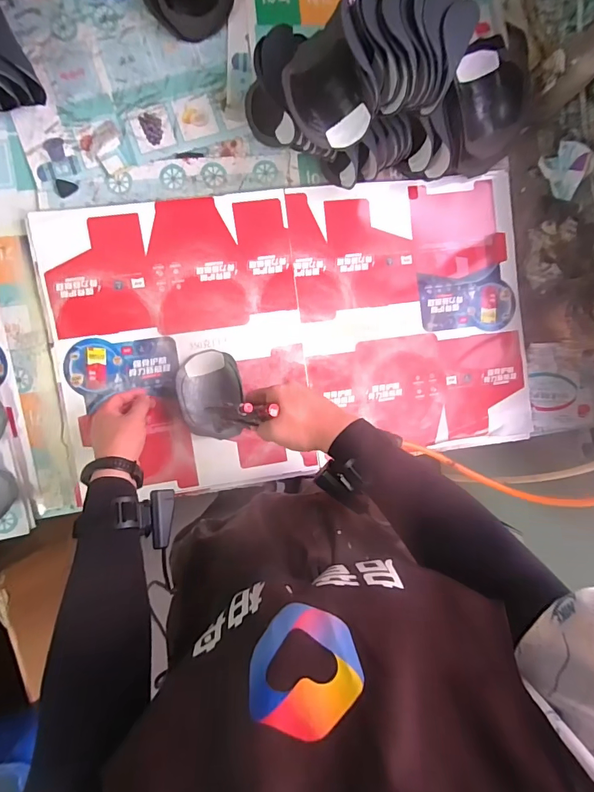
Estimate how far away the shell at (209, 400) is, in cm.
66.5
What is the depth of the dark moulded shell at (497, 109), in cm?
67.0
